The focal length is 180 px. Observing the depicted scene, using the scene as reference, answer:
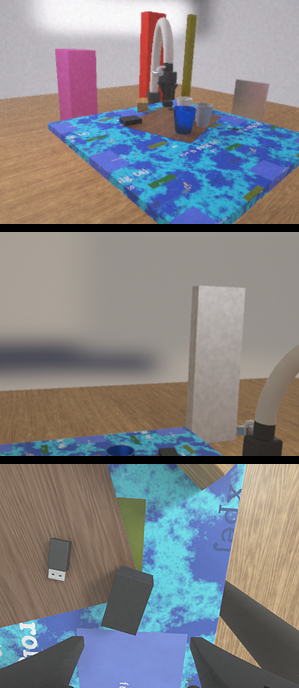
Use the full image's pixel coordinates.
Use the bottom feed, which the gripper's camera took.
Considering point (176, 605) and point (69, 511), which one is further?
point (176, 605)

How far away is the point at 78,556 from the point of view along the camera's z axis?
0.162m

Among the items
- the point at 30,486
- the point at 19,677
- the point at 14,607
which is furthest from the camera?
the point at 14,607

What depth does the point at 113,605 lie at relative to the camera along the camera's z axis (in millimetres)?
143

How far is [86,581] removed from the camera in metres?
0.168

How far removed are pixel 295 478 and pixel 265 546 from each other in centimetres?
33.8

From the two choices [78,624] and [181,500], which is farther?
[78,624]

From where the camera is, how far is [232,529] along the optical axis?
0.158 m

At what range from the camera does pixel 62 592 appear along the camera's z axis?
0.171 m

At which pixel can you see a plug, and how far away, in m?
(59, 558), 0.155 m

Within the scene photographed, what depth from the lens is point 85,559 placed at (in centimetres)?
16.3

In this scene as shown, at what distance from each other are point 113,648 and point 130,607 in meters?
0.072

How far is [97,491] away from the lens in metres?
0.149

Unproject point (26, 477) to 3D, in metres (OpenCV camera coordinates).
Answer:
(-0.098, -0.078, 0.146)

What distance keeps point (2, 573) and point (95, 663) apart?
0.413 ft

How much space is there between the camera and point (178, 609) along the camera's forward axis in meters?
0.178

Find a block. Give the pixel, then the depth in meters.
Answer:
(127, 600), 0.142 meters

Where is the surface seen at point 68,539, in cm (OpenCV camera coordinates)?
(-7.1, -3.1, 15.9)

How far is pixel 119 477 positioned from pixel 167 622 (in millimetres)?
136
